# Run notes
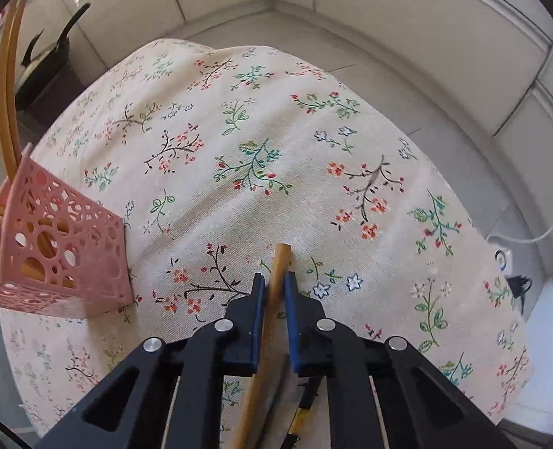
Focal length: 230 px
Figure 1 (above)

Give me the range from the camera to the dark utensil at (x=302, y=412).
Around 9.9 cm
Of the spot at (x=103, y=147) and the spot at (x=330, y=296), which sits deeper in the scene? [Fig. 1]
The spot at (x=103, y=147)
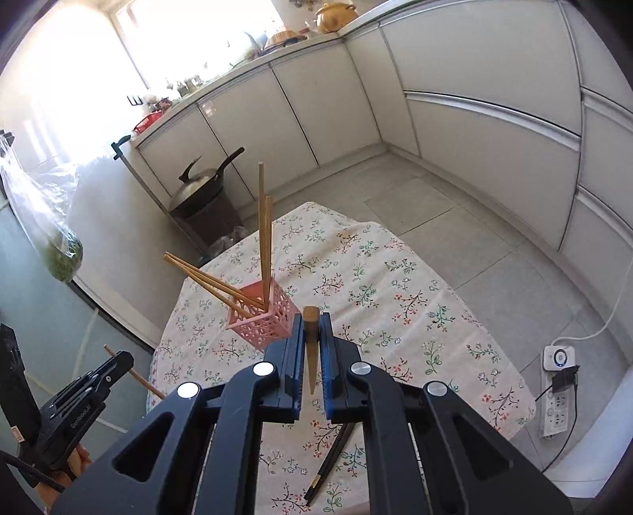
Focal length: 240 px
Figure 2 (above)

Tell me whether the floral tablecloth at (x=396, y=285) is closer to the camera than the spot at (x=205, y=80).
Yes
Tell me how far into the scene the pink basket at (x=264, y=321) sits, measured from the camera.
Around 31.5 cm
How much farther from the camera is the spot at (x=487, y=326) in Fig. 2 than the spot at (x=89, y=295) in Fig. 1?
38.8 cm
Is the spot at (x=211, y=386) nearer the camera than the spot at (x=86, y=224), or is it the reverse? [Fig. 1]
The spot at (x=211, y=386)
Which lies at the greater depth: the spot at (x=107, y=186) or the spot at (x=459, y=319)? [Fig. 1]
The spot at (x=107, y=186)
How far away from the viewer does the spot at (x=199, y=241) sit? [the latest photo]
Around 110.2 cm
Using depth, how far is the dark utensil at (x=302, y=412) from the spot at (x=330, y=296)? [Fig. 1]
Around 7.2 cm
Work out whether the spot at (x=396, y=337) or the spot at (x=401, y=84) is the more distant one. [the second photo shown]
The spot at (x=401, y=84)
